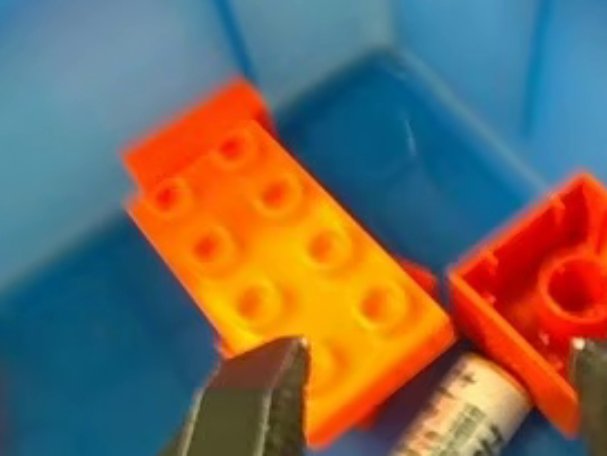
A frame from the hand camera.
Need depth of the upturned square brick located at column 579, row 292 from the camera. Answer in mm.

151 millimetres

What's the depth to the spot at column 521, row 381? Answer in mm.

152 millimetres

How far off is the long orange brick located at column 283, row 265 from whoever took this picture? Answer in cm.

16.0 centimetres

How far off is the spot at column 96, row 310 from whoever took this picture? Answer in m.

0.183 metres

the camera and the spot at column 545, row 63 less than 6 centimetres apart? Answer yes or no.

No

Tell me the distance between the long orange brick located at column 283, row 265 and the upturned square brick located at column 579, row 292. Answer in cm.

5.2 centimetres

